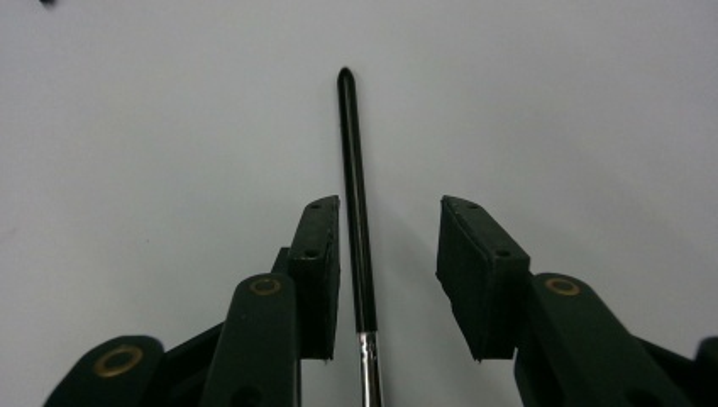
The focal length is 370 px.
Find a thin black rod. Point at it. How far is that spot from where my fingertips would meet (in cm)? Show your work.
Where the fingertips would meet: pixel (387, 231), depth ≈ 11.2 cm
Thin black rod: pixel (364, 309), depth ≈ 12.7 cm
Ahead = object depth - fingertip depth = 12.7 - 11.2 = 1.5 cm
Right of the fingertips ≈ -0.6 cm
Down from the fingertips ≈ 2.8 cm
Straight-line distance = √(ahead² + right² + down²) = √(1.5² + (-0.6)² + 2.8²) = 3.2 cm
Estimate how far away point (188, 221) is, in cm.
13.9
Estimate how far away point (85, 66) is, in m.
0.156
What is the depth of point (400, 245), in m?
0.136
